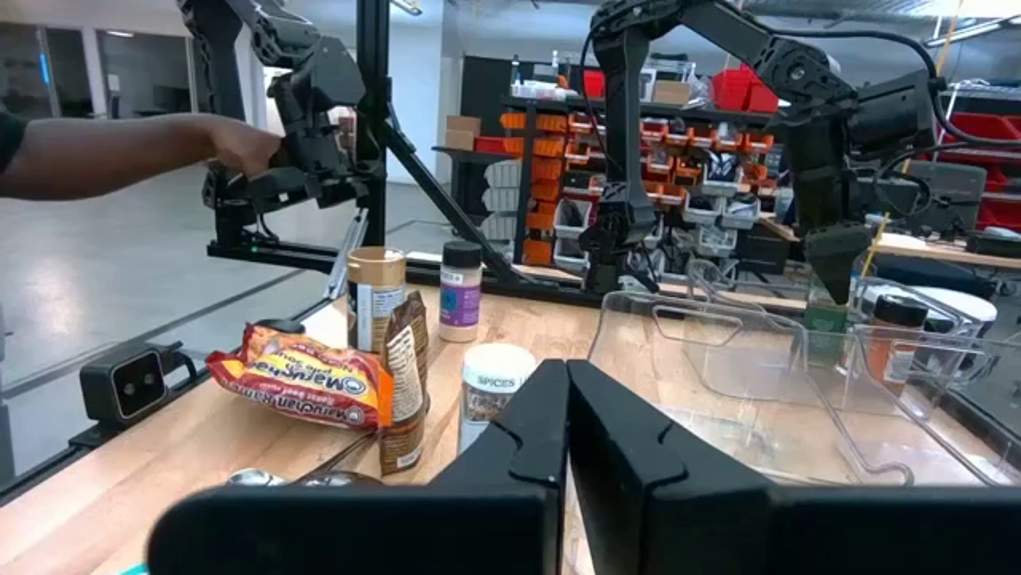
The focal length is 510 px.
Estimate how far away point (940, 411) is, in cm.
52.4
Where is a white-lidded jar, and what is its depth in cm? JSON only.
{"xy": [498, 368], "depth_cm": 31.6}
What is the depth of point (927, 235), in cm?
230.5
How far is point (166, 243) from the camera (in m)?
3.75
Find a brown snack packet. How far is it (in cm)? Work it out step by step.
Location: (406, 342)
Opposite edges: (402, 471), (408, 295)
Size in pixels = sqrt((408 - 402)**2 + (471 - 295)**2) = 176 px
Real size ~ 12.8 cm
Distance = focal length * real size / size in pixels = 510 * 12.8 / 176 = 37.1 cm
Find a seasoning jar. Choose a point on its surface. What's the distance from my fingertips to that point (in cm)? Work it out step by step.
Where the fingertips would meet: at (563, 376), depth ~ 10.9 cm
Seasoning jar: at (463, 253), depth ~ 57.2 cm
Forward = object depth - fingertip depth = 57.2 - 10.9 = 46.3 cm
Right of the fingertips ~ -6.7 cm
Down from the fingertips ~ -5.8 cm
Total distance = sqrt(forward**2 + right**2 + down**2) = sqrt(46.3**2 + (-6.7)**2 + (-5.8)**2) = 47.1 cm
